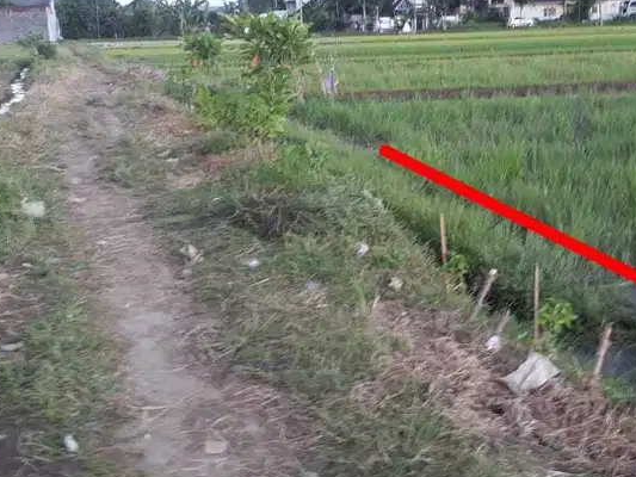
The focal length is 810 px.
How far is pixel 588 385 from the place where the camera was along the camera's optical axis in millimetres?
3693

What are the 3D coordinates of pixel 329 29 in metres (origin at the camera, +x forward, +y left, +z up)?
(51.59, -0.76, 13.43)

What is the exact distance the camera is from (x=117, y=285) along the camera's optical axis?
504cm

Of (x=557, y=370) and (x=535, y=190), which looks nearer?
(x=557, y=370)

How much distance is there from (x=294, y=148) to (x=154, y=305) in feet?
9.96

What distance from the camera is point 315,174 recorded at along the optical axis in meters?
6.88

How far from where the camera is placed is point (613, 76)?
16.5 m

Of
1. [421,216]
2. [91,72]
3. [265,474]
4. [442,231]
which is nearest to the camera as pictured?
[265,474]

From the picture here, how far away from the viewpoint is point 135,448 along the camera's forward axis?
3295 mm

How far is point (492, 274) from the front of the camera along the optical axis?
167 inches

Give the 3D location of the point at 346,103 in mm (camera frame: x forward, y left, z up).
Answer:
(14223, -506, 2389)

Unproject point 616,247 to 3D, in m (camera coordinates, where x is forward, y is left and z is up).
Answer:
(5.92, -2.23, -0.07)

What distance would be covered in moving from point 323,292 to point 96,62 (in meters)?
26.7

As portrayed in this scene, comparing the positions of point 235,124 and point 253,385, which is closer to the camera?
point 253,385

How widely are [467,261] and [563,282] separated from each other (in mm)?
720

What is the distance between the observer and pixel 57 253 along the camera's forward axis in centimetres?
558

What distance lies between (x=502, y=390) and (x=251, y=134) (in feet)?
18.5

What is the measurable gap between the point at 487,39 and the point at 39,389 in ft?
102

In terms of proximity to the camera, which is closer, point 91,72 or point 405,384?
point 405,384

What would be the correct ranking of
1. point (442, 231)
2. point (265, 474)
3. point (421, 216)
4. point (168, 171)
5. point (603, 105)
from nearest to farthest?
point (265, 474) → point (442, 231) → point (421, 216) → point (168, 171) → point (603, 105)

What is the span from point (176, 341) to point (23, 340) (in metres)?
0.73

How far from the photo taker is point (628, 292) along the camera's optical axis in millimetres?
5586

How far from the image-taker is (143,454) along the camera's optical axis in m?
3.26
